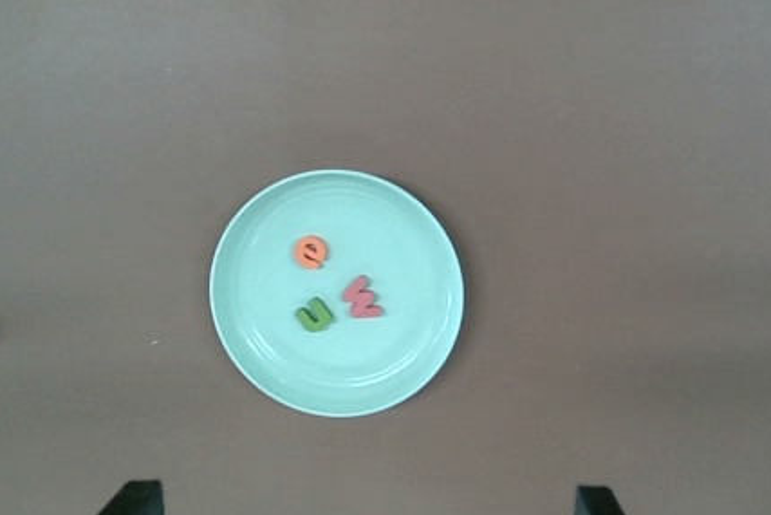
Prompt: Edge to edge, how wide is the green plate? (in m)
Response: 0.199 metres

Prompt: The green plate is how far from the camera? (in m)
Response: It's 0.571 metres away.

